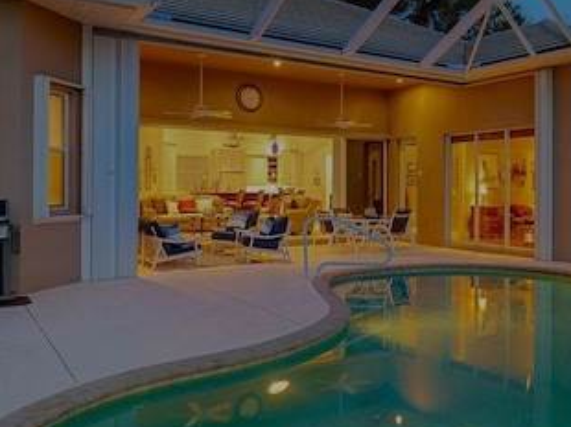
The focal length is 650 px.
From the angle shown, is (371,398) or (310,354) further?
(310,354)

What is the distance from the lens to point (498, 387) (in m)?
4.91

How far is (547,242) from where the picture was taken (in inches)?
435

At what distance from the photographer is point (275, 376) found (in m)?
5.24

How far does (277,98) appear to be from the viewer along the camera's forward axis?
45.1 feet

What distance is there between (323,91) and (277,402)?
10271 millimetres

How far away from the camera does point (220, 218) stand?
49.5ft

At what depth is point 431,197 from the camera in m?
13.8

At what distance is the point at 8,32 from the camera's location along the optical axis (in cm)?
791

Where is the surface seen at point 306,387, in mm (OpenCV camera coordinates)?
(180, 1321, 5030)

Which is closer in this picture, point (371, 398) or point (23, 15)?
point (371, 398)

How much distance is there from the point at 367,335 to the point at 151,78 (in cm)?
783

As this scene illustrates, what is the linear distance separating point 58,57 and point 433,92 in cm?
793

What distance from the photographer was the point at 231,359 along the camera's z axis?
17.3 feet

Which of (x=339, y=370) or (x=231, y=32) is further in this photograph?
(x=231, y=32)

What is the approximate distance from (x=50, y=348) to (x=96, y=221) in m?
3.90

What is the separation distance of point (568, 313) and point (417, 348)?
98.0 inches

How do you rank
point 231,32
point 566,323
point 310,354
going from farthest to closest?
point 231,32, point 566,323, point 310,354

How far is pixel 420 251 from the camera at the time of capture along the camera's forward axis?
42.3ft

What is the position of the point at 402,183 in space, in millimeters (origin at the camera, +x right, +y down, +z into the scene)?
(2743, -708, 14875)

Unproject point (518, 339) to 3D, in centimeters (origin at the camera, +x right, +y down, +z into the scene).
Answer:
(234, 127, 630)

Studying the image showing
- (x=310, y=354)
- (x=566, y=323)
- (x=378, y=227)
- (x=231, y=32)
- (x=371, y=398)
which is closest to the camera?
(x=371, y=398)

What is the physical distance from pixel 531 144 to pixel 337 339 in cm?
747
